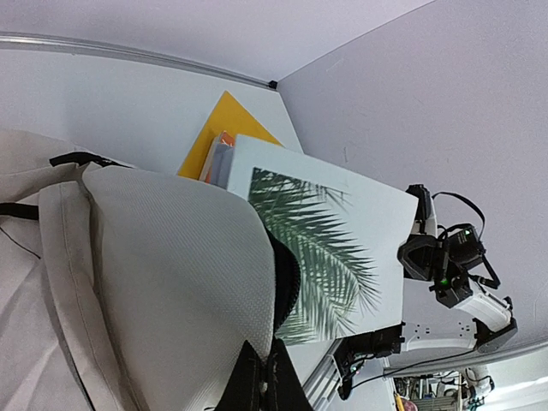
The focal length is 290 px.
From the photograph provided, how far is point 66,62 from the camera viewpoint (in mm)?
332

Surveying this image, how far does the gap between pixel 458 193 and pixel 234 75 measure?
676 mm

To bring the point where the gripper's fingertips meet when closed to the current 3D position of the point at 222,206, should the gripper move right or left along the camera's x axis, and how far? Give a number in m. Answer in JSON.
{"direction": "left", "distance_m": 0.020}

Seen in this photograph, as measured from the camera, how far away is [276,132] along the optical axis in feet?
2.502

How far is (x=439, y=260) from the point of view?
0.373 m

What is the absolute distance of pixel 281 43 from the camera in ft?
2.164

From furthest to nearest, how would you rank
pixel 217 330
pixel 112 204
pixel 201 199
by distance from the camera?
pixel 112 204
pixel 201 199
pixel 217 330

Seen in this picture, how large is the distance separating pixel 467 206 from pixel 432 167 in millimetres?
147

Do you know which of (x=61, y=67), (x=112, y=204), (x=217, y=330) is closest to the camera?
(x=217, y=330)

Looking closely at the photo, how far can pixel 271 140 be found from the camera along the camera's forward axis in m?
0.726

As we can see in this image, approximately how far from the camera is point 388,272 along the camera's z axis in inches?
12.50

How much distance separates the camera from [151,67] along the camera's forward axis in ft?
1.551

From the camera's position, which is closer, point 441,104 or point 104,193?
point 104,193

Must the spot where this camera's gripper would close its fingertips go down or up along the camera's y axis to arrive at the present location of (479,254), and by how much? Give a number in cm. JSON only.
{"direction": "down", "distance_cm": 3.8}

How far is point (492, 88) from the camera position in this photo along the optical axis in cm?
56.3

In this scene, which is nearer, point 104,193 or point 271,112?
point 104,193

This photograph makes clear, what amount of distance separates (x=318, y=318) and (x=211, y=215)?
0.600ft

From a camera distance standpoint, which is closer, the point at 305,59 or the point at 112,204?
the point at 112,204

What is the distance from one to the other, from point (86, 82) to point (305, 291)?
1.354 ft

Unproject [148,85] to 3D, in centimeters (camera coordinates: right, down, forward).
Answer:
(-20.7, -20.2, 45.6)

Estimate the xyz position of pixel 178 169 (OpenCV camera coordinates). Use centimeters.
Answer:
(-14.4, -4.9, 46.0)

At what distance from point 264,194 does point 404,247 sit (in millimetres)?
214

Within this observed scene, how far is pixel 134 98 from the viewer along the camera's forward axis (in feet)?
1.395

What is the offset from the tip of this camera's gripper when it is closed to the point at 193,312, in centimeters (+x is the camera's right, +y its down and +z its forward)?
(-3.1, -0.4, 2.1)

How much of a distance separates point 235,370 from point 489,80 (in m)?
0.850

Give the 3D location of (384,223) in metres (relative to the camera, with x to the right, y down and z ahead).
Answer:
(0.133, 0.026, 0.311)

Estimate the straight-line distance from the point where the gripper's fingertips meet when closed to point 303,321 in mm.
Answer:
166
